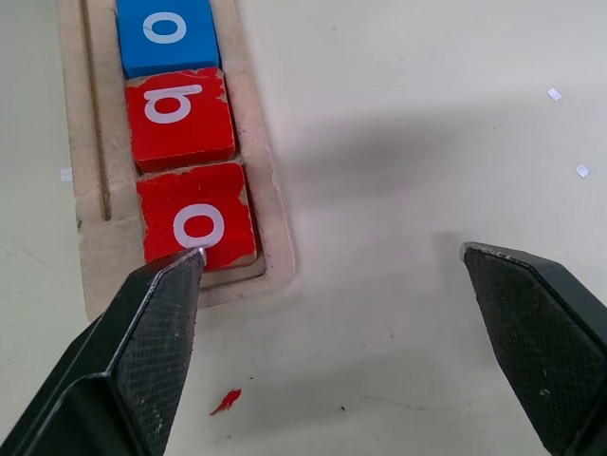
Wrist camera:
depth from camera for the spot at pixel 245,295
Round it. 4 inches
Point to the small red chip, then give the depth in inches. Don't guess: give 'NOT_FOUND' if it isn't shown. 227,400, 4 inches
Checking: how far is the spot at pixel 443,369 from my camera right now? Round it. 5 inches
